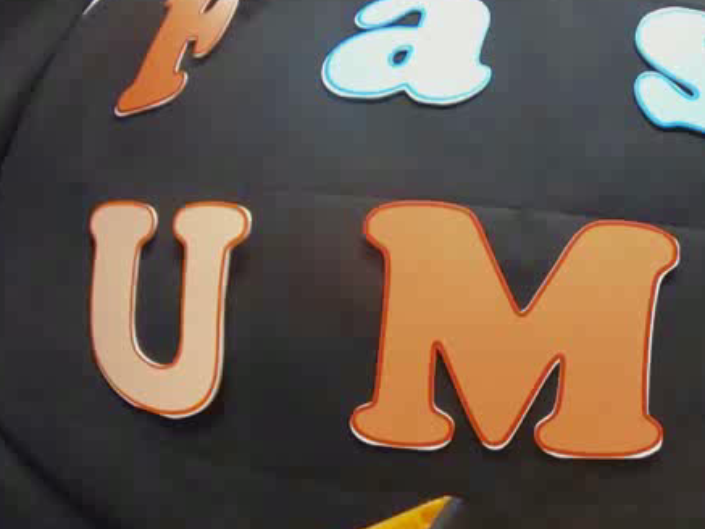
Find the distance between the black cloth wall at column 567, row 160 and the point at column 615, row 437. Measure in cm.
39.2
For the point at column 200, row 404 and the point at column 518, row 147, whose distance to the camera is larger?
point at column 200, row 404
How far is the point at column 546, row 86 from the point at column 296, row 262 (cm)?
41.0
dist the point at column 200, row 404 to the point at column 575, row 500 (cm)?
53.2
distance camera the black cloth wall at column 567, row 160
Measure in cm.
57.6
